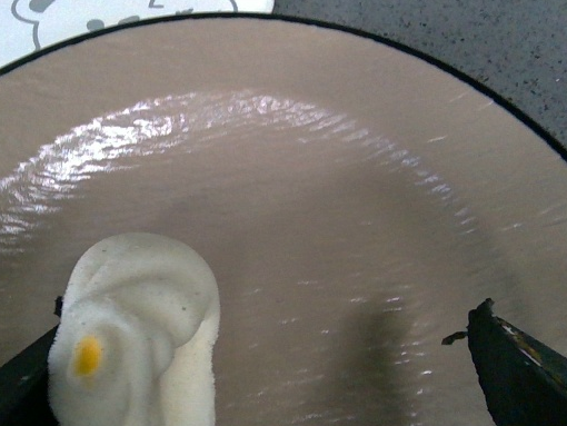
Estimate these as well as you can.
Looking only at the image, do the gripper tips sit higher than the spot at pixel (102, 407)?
yes
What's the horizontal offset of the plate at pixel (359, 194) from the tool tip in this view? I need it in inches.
1.2 to the right
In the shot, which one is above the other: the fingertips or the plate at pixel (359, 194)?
the plate at pixel (359, 194)
